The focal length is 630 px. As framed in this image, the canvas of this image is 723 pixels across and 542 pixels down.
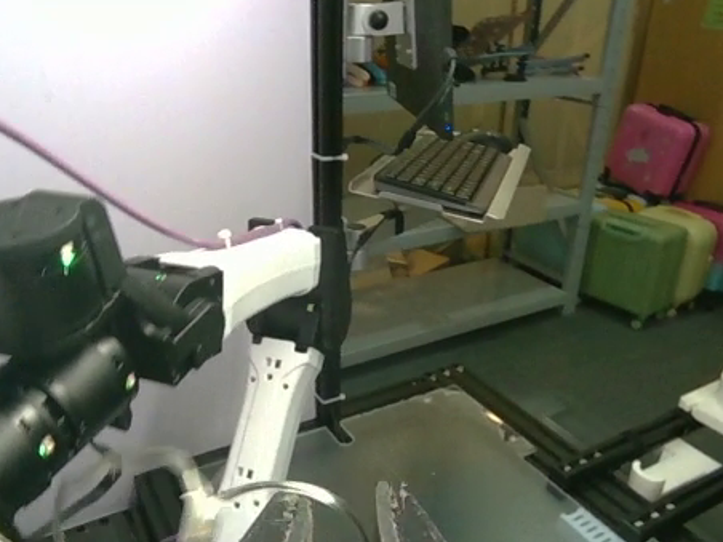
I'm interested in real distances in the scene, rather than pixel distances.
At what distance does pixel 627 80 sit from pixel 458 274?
1.424 m

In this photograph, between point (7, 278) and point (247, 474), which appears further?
point (247, 474)

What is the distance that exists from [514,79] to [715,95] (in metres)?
1.208

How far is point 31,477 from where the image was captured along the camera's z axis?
10.69 inches

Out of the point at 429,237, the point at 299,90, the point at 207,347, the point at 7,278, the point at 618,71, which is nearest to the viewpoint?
the point at 7,278

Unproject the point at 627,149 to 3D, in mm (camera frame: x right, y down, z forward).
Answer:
(1433, -652, 3462)

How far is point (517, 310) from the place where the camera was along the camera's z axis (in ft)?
9.706

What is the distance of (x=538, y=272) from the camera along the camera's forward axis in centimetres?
328.2

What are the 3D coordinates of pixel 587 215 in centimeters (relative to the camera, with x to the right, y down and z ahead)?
(105.4, -25.8, 298.2)

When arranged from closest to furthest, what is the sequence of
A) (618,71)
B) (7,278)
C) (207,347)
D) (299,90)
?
1. (7,278)
2. (207,347)
3. (299,90)
4. (618,71)

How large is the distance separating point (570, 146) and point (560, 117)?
0.148m

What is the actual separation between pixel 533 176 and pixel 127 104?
2.724m

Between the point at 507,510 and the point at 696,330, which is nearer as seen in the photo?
the point at 507,510

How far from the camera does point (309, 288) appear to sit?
567 mm

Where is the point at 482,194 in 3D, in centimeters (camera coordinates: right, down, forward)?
(15.4, -9.8, 81.9)

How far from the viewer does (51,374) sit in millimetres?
295

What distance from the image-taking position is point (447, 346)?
107.43 inches

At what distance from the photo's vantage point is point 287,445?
0.578 metres

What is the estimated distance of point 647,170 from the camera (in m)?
3.384

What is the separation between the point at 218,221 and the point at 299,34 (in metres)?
0.244

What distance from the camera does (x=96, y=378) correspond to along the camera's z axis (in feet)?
1.012

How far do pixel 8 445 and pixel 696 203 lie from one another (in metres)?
3.545

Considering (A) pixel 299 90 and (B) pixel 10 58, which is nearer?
(B) pixel 10 58
